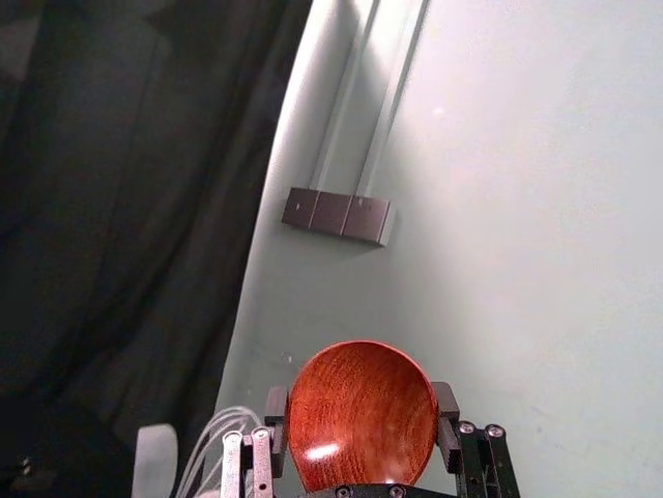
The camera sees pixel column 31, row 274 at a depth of 71.1 centimetres.
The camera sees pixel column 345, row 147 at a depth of 92.8 centimetres.
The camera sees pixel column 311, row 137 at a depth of 97.3 centimetres.
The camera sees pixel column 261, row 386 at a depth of 93.6 centimetres.
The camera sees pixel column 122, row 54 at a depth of 74.7 centimetres.
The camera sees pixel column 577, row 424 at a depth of 60.3 centimetres.
